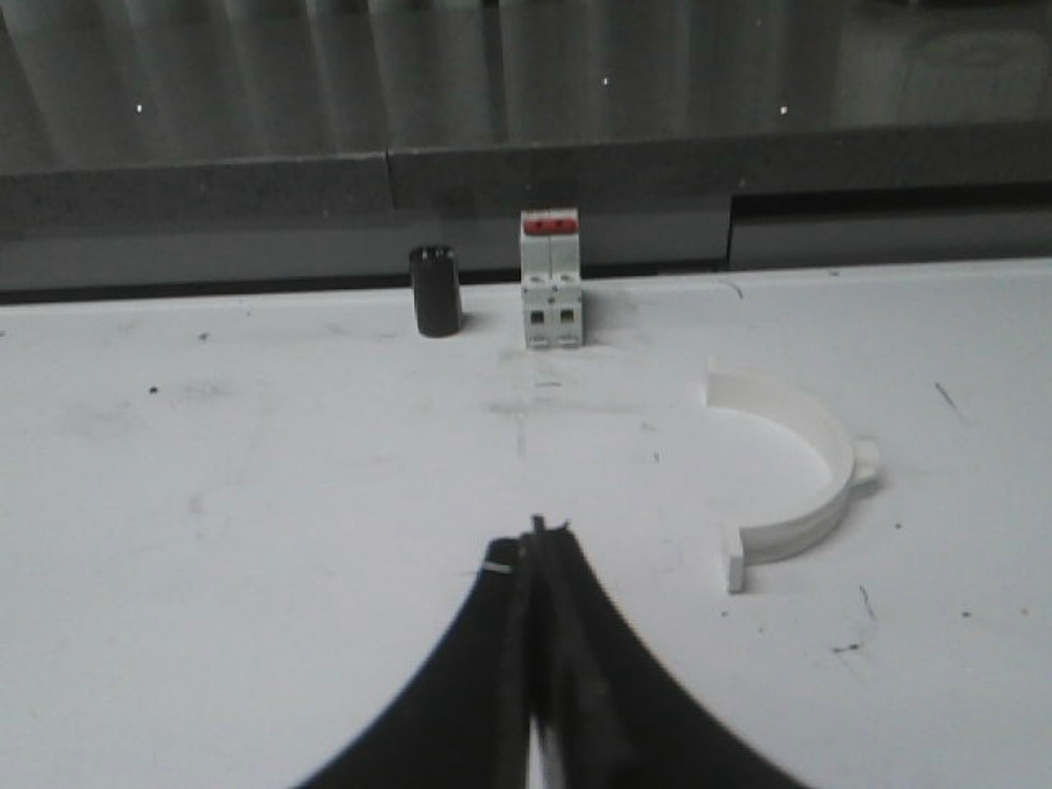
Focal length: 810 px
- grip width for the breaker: 3.4 centimetres.
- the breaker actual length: 8.0 centimetres.
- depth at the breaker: 47.2 centimetres.
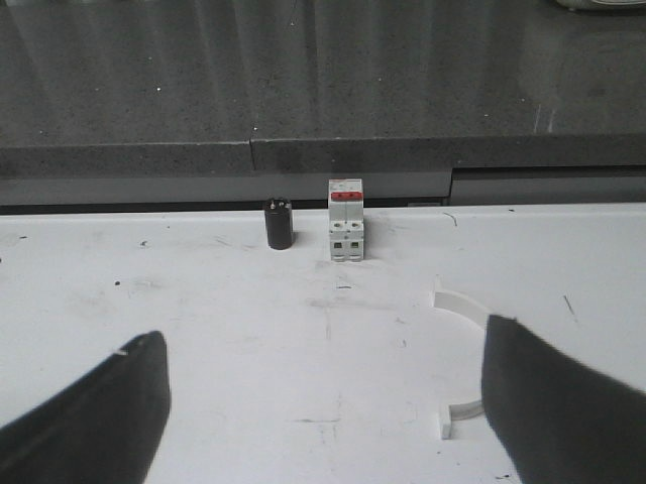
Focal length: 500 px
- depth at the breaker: 49.2 centimetres.
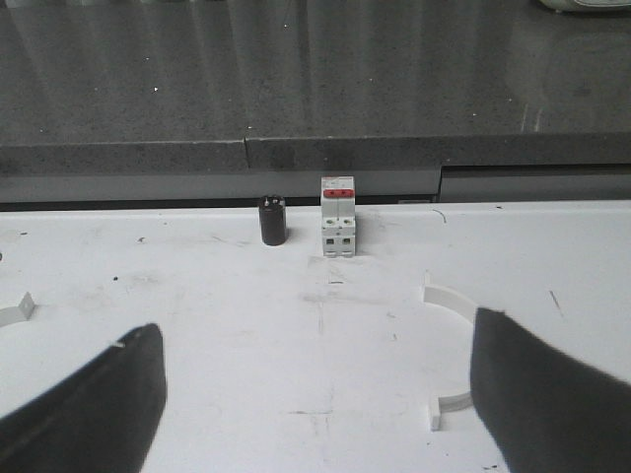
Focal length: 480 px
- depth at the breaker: 49.6 centimetres.
